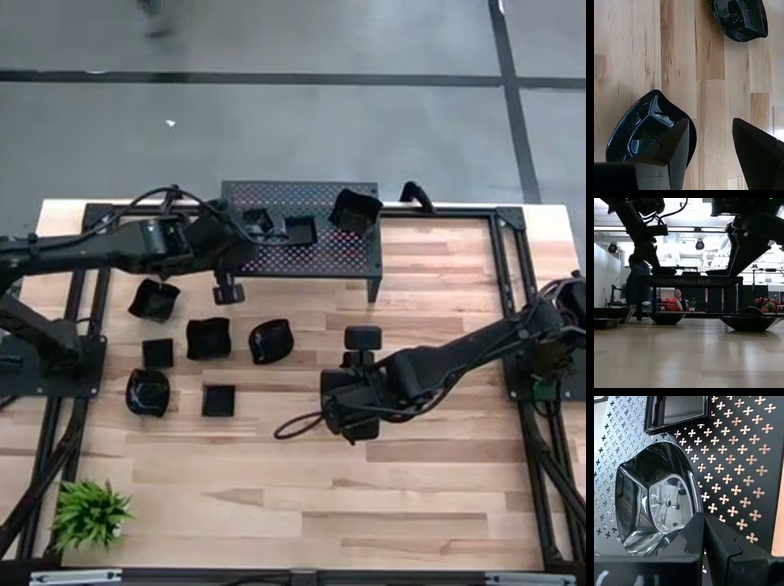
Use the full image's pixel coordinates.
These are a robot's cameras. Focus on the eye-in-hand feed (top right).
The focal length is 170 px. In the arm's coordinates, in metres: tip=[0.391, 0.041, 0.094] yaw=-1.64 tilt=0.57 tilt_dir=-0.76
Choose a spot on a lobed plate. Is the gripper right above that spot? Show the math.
Lobed plate: at (643, 131)
Going straight down, the gripper lands at: (673, 116)
Error right in the picture ≈ -0.034 m
Error up in the picture ≈ -0.015 m
Picture right, in the arm's axes = (cos(yaw), sin(yaw)) = (cos(-1.64), sin(-1.64)) = (-0.069, -0.998)
Picture up, in the arm's axes = (-sin(yaw), cos(yaw)) = (0.998, -0.069)
Move = error right · picture right + error up · picture up = -0.034 · (-0.069, -0.998) + (-0.015) · (0.998, -0.069) = (-0.013, 0.035) m
Target = tip + move = (0.391, 0.041) + (-0.013, 0.035) = (0.378, 0.076) m
Length of the move = √((-0.013)² + 0.035²) = 0.037 m
Lined up (within 0.02 m)? 0.037 ≥ 0.02, so no
